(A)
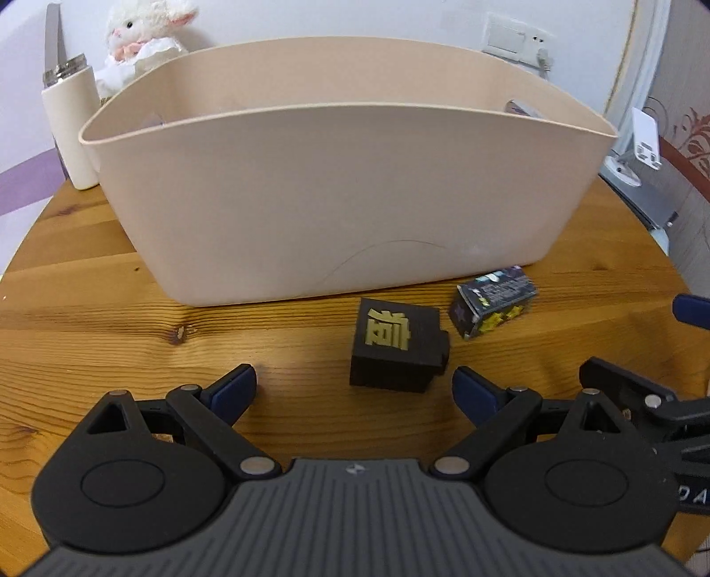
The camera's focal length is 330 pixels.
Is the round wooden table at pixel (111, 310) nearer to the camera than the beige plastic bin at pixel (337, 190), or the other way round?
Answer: The beige plastic bin.
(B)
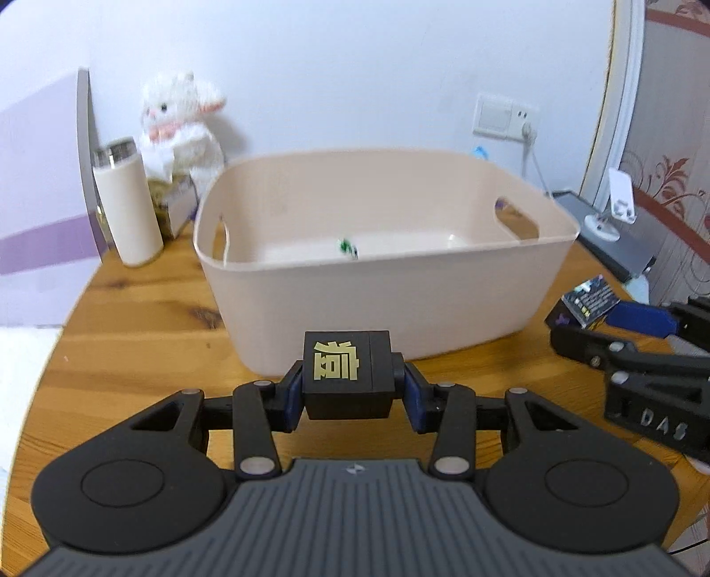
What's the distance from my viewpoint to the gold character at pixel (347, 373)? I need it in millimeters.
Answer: About 128 millimeters.
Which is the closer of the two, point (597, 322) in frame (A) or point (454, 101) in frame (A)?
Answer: Point (597, 322) in frame (A).
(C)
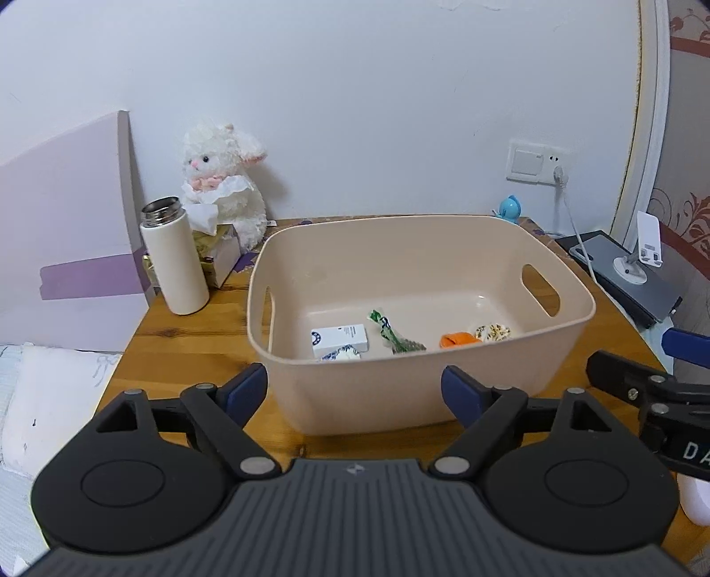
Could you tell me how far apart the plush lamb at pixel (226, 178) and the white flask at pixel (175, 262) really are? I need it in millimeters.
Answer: About 193 millimeters.
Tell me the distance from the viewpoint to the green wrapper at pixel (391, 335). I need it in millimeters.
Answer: About 379 millimeters.
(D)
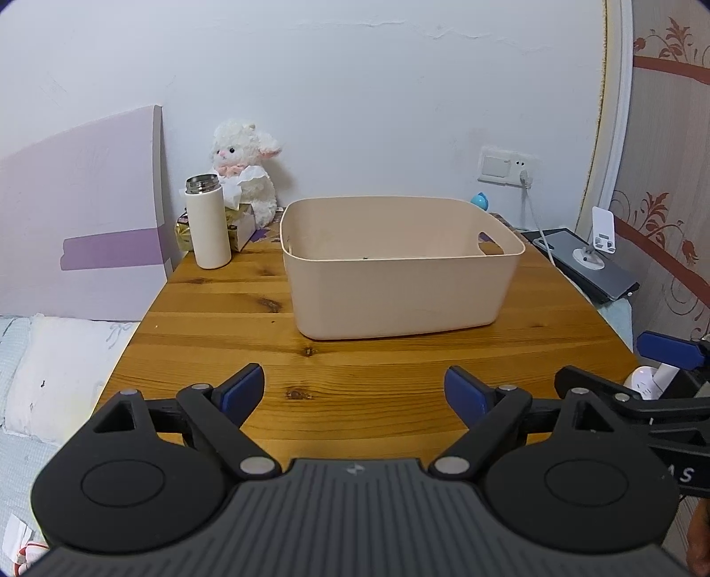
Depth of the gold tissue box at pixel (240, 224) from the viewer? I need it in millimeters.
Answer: About 569 millimeters.
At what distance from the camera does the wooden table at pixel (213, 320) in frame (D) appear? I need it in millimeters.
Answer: About 416 millimeters.
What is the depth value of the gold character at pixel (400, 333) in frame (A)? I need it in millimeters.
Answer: About 146 millimeters.
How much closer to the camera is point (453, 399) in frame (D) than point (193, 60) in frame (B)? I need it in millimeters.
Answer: 303 millimeters.
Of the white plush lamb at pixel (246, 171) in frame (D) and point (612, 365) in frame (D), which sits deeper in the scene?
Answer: The white plush lamb at pixel (246, 171) in frame (D).
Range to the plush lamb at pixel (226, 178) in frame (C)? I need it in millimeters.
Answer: About 493 millimeters.
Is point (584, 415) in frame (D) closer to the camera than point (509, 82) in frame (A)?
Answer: Yes.
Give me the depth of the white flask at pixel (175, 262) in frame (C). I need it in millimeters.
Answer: About 371 millimeters.
